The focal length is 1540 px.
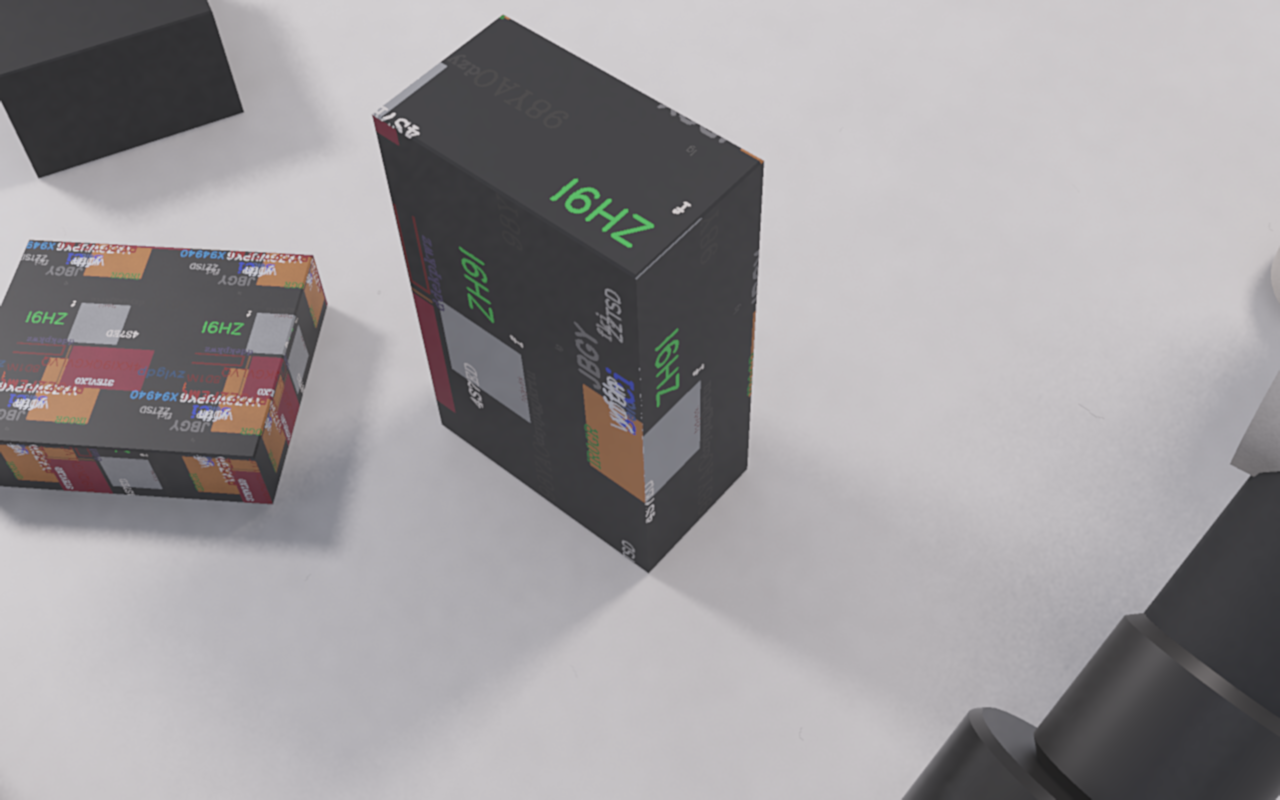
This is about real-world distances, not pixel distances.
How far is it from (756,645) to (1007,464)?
12.4cm

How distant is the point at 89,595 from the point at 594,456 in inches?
7.76

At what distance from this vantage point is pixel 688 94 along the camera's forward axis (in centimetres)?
71.3

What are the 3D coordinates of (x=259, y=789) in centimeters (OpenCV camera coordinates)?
(-12.8, 13.1, 52.0)

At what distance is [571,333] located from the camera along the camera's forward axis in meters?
0.479

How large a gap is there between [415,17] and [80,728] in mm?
379

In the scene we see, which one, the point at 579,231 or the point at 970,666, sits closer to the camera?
the point at 579,231

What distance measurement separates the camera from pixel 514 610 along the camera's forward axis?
55.7 centimetres

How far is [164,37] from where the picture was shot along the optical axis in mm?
664

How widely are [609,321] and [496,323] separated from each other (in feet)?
0.216

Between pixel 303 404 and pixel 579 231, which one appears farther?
pixel 303 404

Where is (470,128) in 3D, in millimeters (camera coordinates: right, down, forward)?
(-51, -82, 466)

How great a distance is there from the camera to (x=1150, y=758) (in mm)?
329

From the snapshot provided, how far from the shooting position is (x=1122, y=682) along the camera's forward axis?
33.8 cm

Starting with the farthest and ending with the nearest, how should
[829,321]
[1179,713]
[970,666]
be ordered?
[829,321]
[970,666]
[1179,713]

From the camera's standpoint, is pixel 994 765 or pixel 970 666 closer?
pixel 994 765

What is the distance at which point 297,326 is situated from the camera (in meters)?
0.603

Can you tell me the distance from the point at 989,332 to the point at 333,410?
0.266 meters

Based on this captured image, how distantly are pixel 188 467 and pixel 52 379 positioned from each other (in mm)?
66

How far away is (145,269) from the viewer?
61.5 cm

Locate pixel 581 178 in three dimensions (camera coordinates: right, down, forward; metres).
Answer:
(-0.017, -0.065, 0.453)

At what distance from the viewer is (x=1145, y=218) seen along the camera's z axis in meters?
0.661

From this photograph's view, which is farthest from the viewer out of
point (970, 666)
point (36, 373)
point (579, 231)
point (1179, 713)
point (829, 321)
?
point (829, 321)
